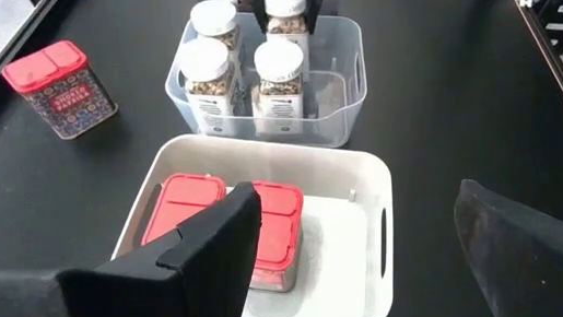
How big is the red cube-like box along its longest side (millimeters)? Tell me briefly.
Roughly 91 mm.
